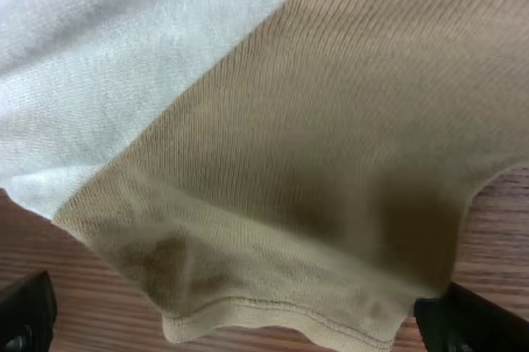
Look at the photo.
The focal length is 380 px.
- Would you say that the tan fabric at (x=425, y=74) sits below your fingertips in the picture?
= no
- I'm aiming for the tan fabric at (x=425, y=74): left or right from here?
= right
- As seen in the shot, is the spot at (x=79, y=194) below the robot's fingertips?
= no
